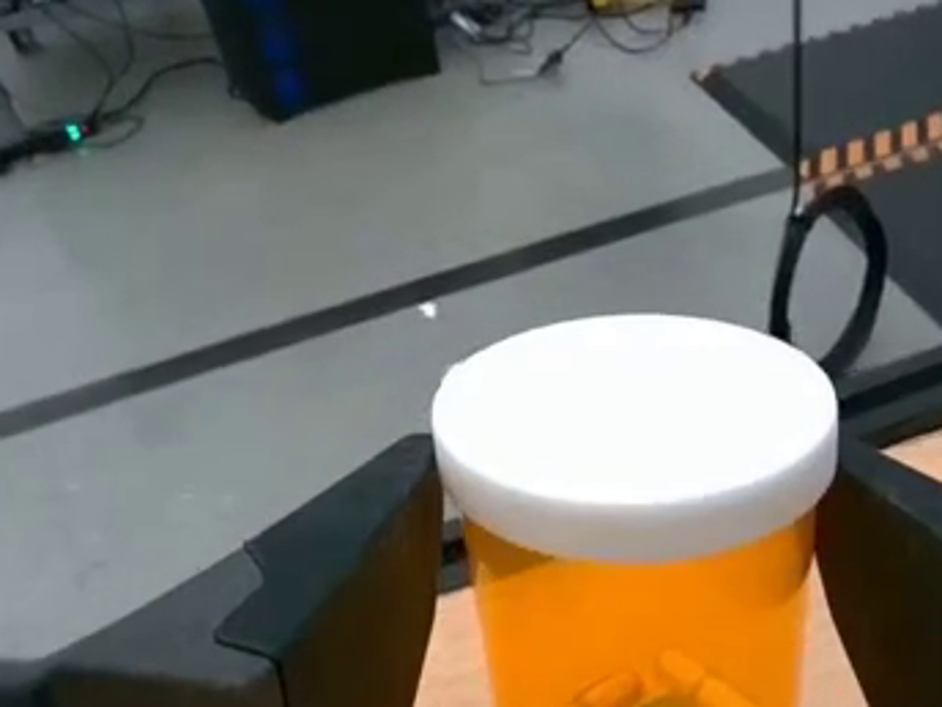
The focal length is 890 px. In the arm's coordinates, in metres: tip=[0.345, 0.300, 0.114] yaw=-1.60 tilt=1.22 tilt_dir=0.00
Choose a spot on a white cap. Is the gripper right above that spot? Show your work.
White cap: at (639, 434)
Spot straight below the gripper: (617, 482)
Offset right in the picture ≈ 0.002 m
Offset up in the picture ≈ -0.008 m (measured in the arm's xy plane; from this camera angle, the point appears above the landing spot)
Picture right, in the arm's axes = (cos(yaw), sin(yaw)) = (cos(-1.60), sin(-1.60)) = (-0.029, -1.000)
Picture up, in the arm's axes = (-sin(yaw), cos(yaw)) = (1.000, -0.029)
Move = offset right · picture right + offset up · picture up = 0.002 · (-0.029, -1.000) + (-0.008) · (1.000, -0.029) = (-0.008, -0.002) m
New position = tip + move = (0.345, 0.300) + (-0.008, -0.002) = (0.337, 0.298) m
Distance to move = √((-0.008)² + (-0.002)²) = 0.008 m
Lined up (within 0.02 m)? 0.008 < 0.02, so yes
